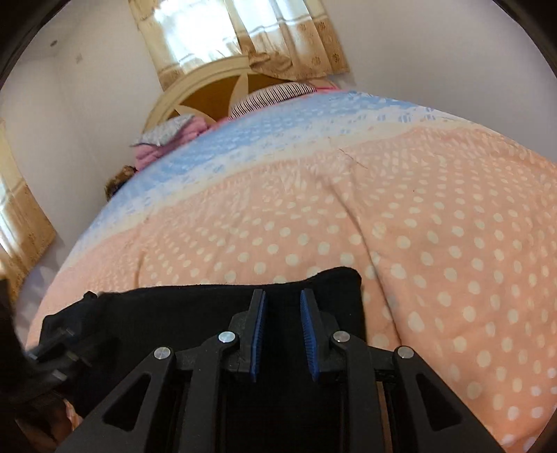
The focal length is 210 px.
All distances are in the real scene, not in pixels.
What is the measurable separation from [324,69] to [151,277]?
73.82 inches

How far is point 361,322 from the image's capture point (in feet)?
0.327

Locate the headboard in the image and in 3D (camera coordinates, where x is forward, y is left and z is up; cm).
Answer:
[208, 91], at (137.5, 58.8, 121.6)

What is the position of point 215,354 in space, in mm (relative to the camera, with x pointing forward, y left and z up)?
(65, 22, -40)

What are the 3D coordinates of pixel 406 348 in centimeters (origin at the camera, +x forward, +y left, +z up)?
(6.3, -4.8, -4.1)

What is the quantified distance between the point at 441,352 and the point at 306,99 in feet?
3.829

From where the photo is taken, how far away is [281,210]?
0.660 feet

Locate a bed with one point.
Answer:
(434, 223)

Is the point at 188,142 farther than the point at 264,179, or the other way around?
the point at 188,142

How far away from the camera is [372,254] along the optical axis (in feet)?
0.410

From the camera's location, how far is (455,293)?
0.090 metres

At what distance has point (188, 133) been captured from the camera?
4.018 ft

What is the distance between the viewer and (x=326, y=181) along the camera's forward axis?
220 mm

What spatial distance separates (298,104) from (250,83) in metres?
0.834

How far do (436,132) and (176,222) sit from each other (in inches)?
17.71

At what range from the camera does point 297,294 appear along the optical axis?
119mm

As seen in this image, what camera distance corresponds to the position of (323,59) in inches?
49.24

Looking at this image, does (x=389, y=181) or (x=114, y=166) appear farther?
(x=114, y=166)

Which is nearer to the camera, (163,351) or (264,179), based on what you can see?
(163,351)
